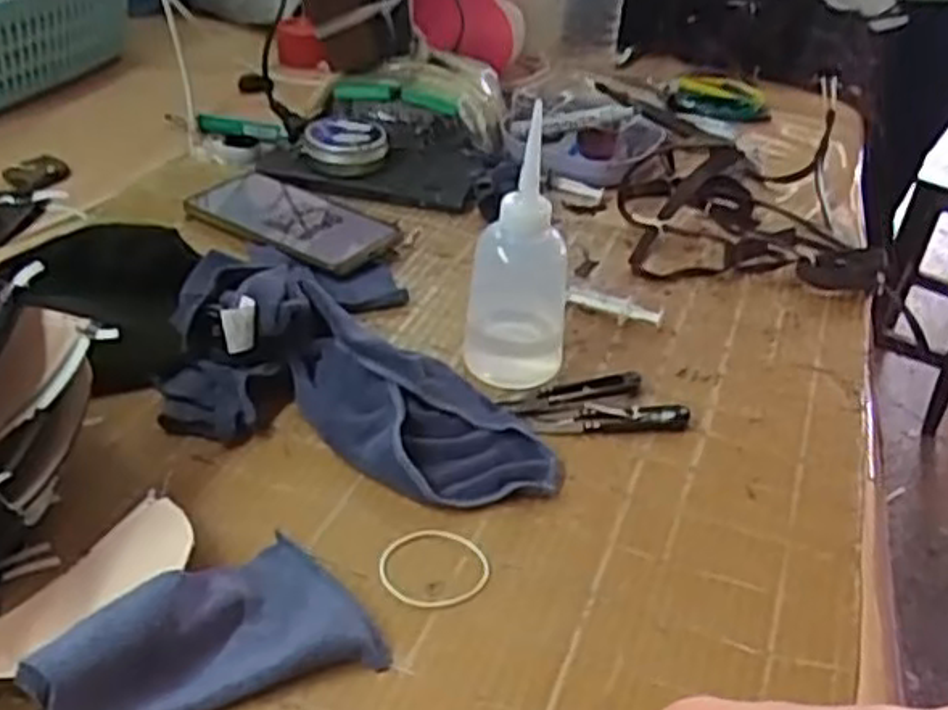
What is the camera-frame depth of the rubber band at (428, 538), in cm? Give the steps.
Edge pixels: (377, 570), (491, 570)
True size across the line of sight ≈ 5.9 cm
Apparent size = 491 - 377 = 114 px
Focal length ≈ 950 px
Distance from the camera = focal length * true size / apparent size = 950 * 5.9 / 114 = 49.2 cm
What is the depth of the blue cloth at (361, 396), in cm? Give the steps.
Edge pixels: (168, 378), (559, 489)
True size across the line of sight ≈ 24.1 cm
Apparent size = sqrt((559 - 168)^2 + (489 - 378)^2) = 406 px
Distance from the camera = focal length * true size / apparent size = 950 * 24.1 / 406 = 56.4 cm
